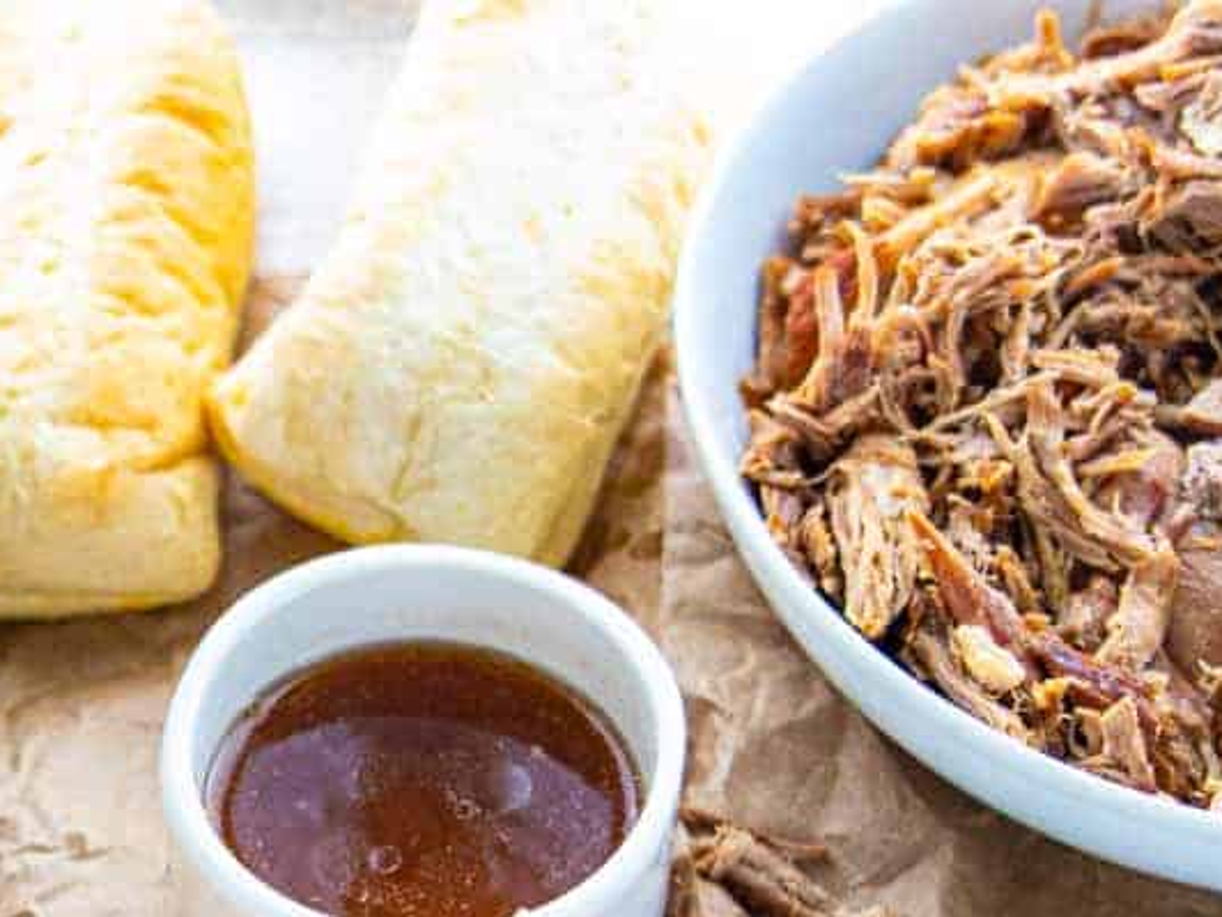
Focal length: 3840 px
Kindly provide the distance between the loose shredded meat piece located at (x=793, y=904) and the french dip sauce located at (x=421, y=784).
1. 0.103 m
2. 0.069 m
2. 0.069 m

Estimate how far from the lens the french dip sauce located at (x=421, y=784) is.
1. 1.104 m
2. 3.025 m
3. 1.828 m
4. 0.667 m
4. 0.667 m

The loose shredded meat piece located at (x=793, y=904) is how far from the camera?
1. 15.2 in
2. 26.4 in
2. 26.4 in

